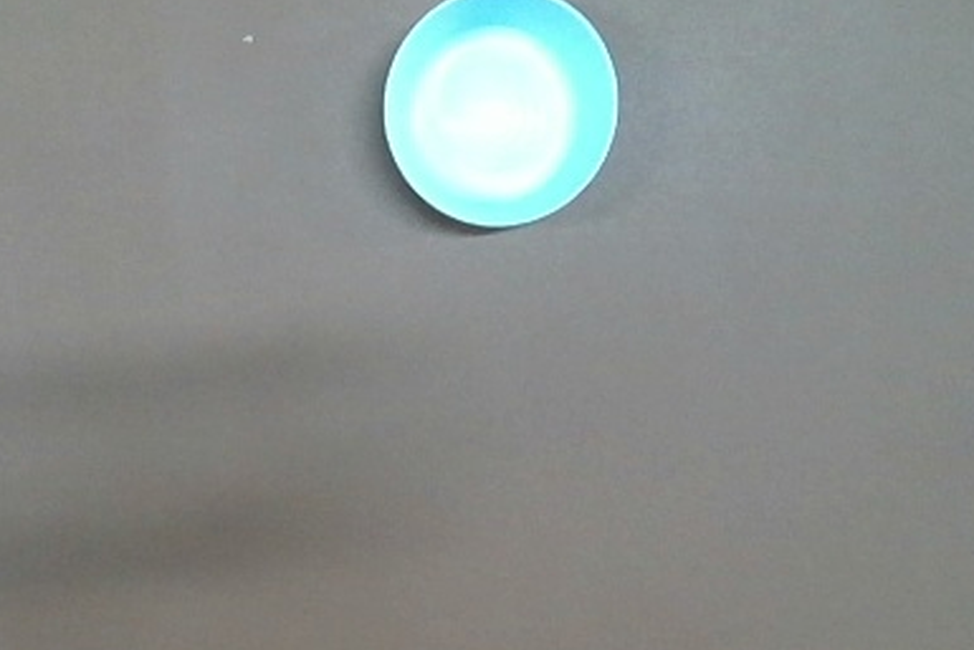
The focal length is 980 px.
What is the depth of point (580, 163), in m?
0.531
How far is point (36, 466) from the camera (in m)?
0.587
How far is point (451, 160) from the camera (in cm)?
54.6
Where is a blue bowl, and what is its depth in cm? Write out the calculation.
Location: (504, 87)
Edge pixels: (385, 106), (616, 106)
Size in pixels = 616 − 385 = 231 px
True size ≈ 12.3 cm
Depth = focal length × true size ÷ size in pixels = 980 × 12.3 ÷ 231 = 52.2 cm
